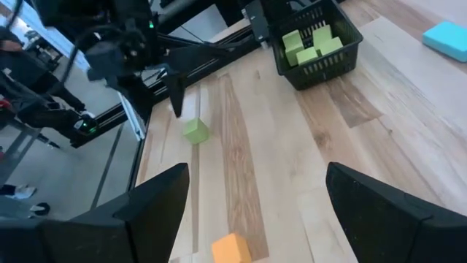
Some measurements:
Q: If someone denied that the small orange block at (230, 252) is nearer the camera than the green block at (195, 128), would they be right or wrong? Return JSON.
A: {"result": "wrong"}
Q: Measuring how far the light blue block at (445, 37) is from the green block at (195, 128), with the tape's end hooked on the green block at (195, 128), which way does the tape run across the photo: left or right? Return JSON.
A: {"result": "right"}
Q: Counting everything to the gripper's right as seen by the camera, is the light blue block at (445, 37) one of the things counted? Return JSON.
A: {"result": "yes"}
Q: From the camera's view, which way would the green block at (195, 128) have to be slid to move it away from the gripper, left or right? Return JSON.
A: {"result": "left"}
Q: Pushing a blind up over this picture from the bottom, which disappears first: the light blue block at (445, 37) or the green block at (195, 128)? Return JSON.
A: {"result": "the green block"}
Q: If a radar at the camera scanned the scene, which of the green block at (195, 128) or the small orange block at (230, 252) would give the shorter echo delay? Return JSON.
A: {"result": "the small orange block"}
